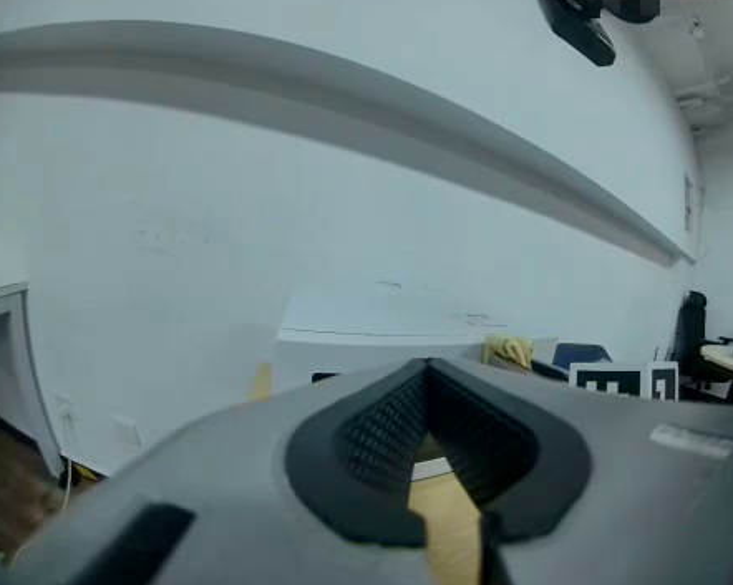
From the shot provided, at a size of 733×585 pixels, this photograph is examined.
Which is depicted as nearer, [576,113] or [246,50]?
[246,50]

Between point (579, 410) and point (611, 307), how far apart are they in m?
1.67

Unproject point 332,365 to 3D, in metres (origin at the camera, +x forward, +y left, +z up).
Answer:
(0.279, 0.038, -0.079)

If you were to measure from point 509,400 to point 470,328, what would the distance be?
1.050 feet

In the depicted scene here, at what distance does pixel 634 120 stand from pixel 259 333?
1.90 meters

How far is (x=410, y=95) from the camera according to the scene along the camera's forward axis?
1.630ft

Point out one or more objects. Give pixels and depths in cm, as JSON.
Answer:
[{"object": "microwave", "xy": [380, 325], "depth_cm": 34.8}]

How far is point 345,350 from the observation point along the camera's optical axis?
0.28 meters

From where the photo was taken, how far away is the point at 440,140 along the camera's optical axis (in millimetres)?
647

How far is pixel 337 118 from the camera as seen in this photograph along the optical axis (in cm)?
58.0

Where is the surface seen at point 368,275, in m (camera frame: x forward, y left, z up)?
(0.702, -0.006, 0.045)

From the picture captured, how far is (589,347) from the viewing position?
794 mm

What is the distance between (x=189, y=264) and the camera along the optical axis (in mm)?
600

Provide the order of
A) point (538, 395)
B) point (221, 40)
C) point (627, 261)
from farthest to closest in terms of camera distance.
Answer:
point (627, 261) → point (221, 40) → point (538, 395)

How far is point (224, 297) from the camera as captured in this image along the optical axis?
0.64 meters

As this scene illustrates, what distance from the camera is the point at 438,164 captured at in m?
0.67

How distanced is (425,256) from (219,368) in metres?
0.67

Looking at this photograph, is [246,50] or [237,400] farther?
[237,400]
